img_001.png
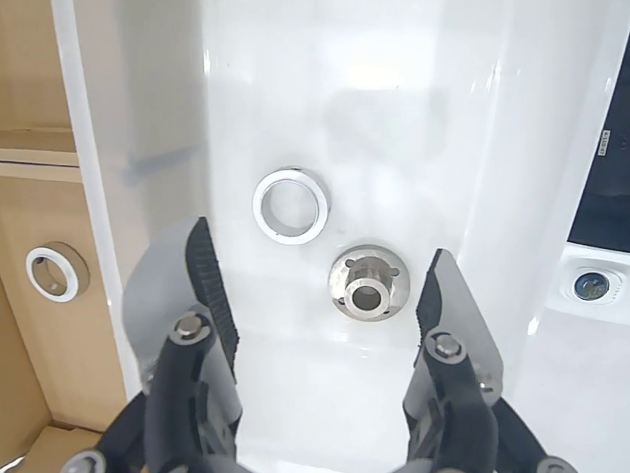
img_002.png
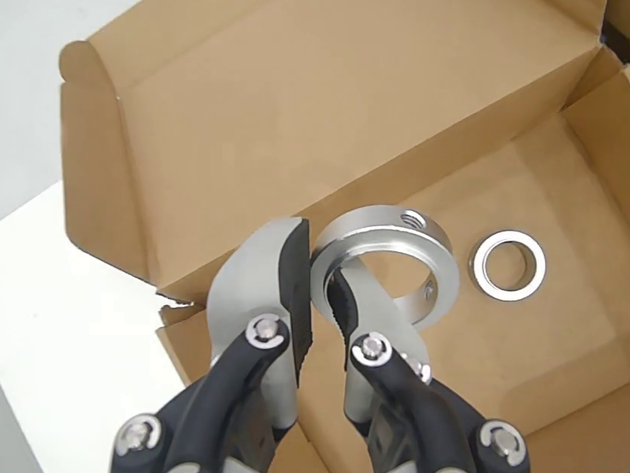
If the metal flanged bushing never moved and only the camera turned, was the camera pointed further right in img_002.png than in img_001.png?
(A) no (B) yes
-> (A) no
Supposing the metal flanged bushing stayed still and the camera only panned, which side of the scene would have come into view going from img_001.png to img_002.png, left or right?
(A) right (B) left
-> (B) left
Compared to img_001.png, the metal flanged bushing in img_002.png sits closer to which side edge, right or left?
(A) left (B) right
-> (B) right
